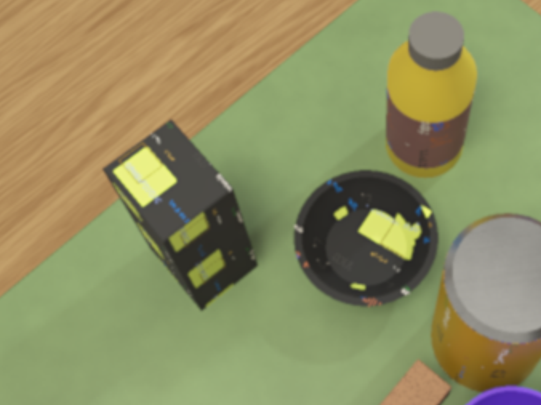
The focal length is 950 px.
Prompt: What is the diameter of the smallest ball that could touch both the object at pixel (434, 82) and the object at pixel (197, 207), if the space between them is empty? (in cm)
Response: 11.0 centimetres

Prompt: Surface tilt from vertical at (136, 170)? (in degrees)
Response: 90 deg

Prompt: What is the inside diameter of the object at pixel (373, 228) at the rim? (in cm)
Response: 7.8 centimetres

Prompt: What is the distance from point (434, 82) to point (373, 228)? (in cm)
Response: 11.8 centimetres

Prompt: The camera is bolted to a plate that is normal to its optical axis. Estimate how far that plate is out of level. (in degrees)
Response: 23 deg

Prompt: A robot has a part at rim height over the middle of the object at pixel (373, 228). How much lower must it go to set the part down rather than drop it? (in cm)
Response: 1.9 centimetres

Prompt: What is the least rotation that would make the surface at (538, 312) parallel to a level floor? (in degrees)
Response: 0 deg

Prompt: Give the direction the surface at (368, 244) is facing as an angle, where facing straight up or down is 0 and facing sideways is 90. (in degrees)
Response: 0 deg

